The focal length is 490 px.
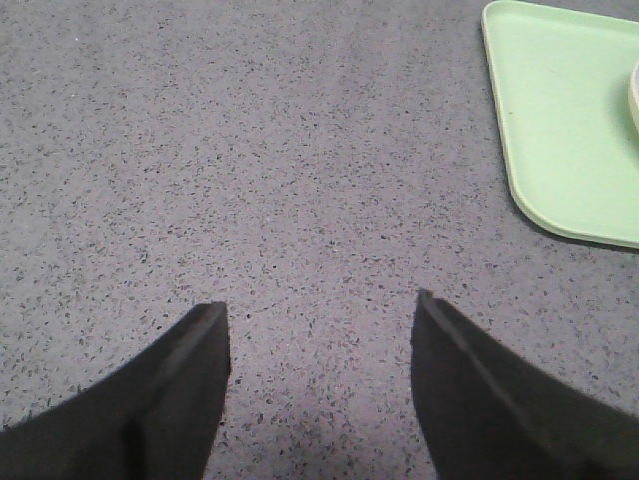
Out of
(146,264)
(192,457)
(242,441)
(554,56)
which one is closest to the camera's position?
(192,457)

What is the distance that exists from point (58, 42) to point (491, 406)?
391mm

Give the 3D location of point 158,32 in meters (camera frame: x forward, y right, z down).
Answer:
(0.384, -0.126, -0.144)

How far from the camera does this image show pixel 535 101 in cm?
38.8

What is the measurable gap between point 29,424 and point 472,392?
69 millimetres

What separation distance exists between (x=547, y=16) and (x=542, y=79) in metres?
0.10

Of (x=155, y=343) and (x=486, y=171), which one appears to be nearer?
(x=155, y=343)

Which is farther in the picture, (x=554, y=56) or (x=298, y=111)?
(x=554, y=56)

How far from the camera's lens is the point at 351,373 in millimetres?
239

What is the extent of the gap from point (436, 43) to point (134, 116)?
258mm

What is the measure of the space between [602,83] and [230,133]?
31.5cm

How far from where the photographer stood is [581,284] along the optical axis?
0.949ft

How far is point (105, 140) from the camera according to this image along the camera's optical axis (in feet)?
1.02

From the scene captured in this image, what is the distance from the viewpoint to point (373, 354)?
24.6cm

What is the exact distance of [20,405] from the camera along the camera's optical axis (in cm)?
21.3

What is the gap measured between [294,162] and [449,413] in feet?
0.79

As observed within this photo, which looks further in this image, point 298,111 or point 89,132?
point 298,111

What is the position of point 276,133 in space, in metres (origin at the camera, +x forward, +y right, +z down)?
(0.333, -0.030, -0.057)

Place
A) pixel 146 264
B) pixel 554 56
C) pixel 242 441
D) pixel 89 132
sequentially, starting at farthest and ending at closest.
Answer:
pixel 554 56 → pixel 89 132 → pixel 146 264 → pixel 242 441

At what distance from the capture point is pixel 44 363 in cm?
22.5

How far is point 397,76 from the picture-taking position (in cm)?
39.0

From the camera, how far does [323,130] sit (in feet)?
1.12

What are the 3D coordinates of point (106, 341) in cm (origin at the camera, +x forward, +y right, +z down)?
(23.4, -10.2, 5.9)
